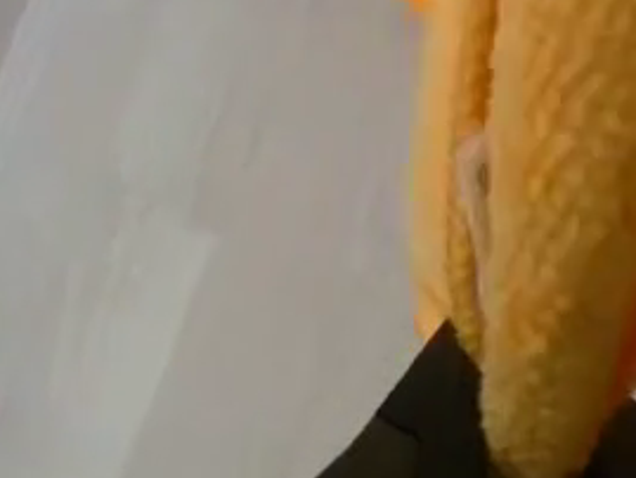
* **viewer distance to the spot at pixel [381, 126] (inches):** 8.7
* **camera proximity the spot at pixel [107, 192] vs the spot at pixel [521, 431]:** spot at pixel [521, 431]
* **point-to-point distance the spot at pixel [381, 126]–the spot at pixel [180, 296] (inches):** 3.3
